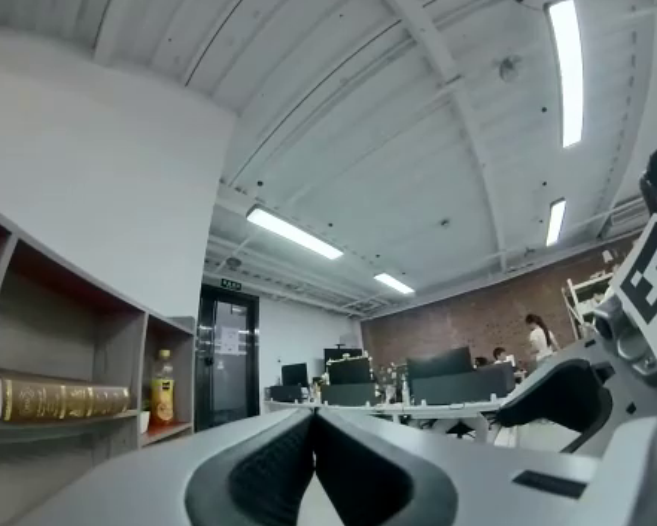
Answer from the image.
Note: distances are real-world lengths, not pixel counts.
The estimated distance from the spot at (362, 388) to the spot at (267, 301) is 2.54 m.
Of the two, the spot at (343, 187) and the spot at (456, 300), the farther is the spot at (456, 300).
By my estimate, the spot at (119, 173) is 0.68 m from the camera.
